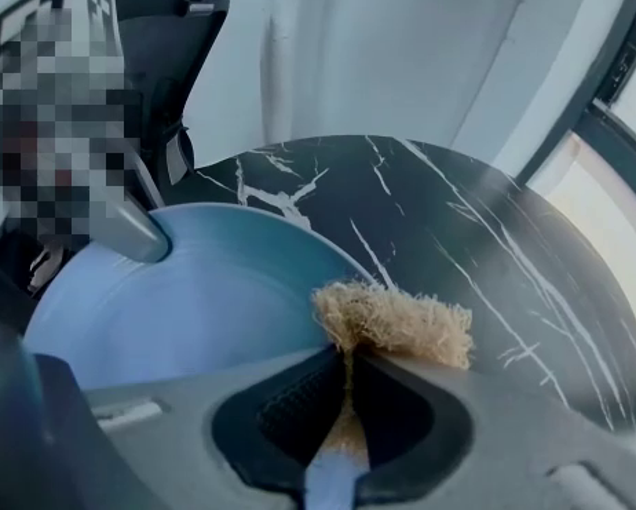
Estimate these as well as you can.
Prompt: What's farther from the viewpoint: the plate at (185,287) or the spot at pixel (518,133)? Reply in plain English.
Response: Seen from the camera, of the plate at (185,287) and the spot at pixel (518,133) the further one is the spot at pixel (518,133).

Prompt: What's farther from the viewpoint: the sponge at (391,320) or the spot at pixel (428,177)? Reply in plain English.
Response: Seen from the camera, of the sponge at (391,320) and the spot at pixel (428,177) the further one is the spot at pixel (428,177).

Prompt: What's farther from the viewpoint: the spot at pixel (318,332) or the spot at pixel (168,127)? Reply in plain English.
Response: Seen from the camera, of the spot at pixel (318,332) and the spot at pixel (168,127) the further one is the spot at pixel (168,127).

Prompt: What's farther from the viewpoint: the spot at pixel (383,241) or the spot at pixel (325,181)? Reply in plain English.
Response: Seen from the camera, of the spot at pixel (383,241) and the spot at pixel (325,181) the further one is the spot at pixel (325,181).

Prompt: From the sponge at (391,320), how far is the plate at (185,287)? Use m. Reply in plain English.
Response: The sponge at (391,320) and the plate at (185,287) sit about 0.131 metres from each other.

